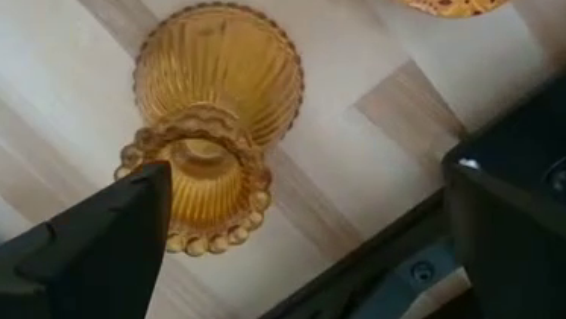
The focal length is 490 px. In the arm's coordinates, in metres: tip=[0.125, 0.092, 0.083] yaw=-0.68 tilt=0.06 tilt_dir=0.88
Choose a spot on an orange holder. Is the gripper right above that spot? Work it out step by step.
Orange holder: at (219, 75)
Spot straight below the gripper: (292, 88)
Offset right in the picture ≈ -0.025 m
Offset up in the picture ≈ 0.009 m
Picture right, in the arm's axes = (cos(yaw), sin(yaw)) = (cos(-0.68), sin(-0.68)) = (0.778, -0.629)
Picture up, in the arm's axes = (-sin(yaw), cos(yaw)) = (0.629, 0.778)
Move = offset right × picture right + offset up × picture up = -0.025 × (0.778, -0.629) + 0.009 × (0.629, 0.778) = (-0.014, 0.023) m
Goal = tip + move = (0.125, 0.092) + (-0.014, 0.023) = (0.111, 0.115) m
Length of the move = √((-0.014)² + 0.023²) = 0.027 m
Lined up (within 0.02 m)? 0.027 ≥ 0.02, so no
